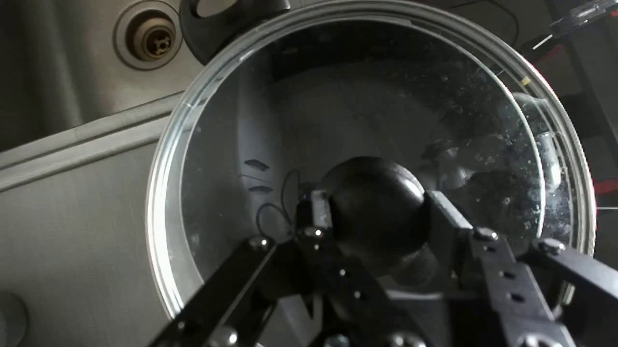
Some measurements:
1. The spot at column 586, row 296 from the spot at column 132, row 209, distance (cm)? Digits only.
38.0
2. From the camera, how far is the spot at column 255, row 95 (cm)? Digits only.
23.2
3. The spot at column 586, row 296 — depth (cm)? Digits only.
10.2
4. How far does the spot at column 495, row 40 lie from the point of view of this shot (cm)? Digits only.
21.2
